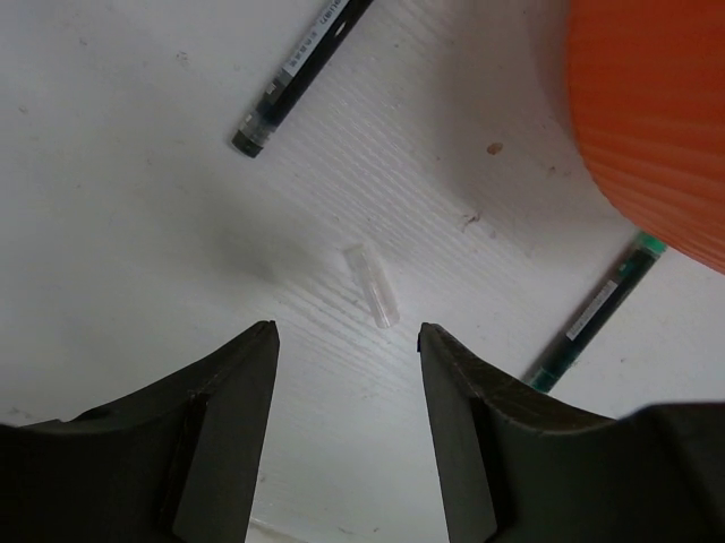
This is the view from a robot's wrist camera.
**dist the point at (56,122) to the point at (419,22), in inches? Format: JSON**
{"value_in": 4.6}

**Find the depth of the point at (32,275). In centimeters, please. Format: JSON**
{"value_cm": 15.4}

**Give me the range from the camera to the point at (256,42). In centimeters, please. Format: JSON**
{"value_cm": 13.3}

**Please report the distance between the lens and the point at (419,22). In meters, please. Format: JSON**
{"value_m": 0.137}

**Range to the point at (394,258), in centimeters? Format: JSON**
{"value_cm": 17.0}

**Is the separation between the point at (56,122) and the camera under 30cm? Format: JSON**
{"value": true}

